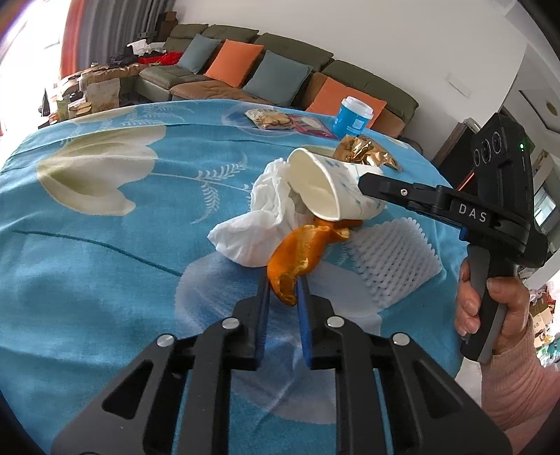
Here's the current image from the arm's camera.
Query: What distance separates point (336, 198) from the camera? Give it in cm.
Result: about 15.1 cm
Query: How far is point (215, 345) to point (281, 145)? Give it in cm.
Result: about 22.4 cm
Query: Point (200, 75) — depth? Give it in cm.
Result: about 139.7 cm
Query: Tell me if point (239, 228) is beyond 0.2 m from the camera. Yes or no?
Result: no
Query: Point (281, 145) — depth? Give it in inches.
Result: about 9.4 in
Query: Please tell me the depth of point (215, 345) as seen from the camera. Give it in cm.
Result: about 6.0 cm
